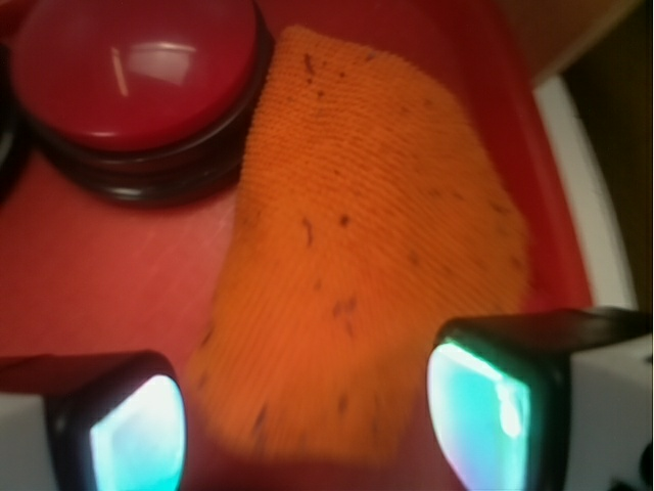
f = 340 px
Q: depth of the spot at pixel x=90, y=163
I need it in cm.
A: 9.8 centimeters
Q: From the viewpoint of this shot, is the spot at pixel x=223, y=179 under 8.4 centimeters away? Answer yes or no.
A: no
Q: I need to know: is the spot at pixel x=493, y=33 nearer the camera than the spot at pixel x=22, y=42 is? Answer yes or no.
A: no
Q: I'd like the distance from the camera to the spot at pixel x=30, y=73. I need it in cm.
A: 8.8 centimeters
Q: How far into the scene is the spot at pixel x=110, y=262, counting from the camera (cm)?
A: 10.8 centimeters
Q: How far off is the spot at pixel x=65, y=165 from whoever took this picture (cm)?
A: 10.2 centimeters
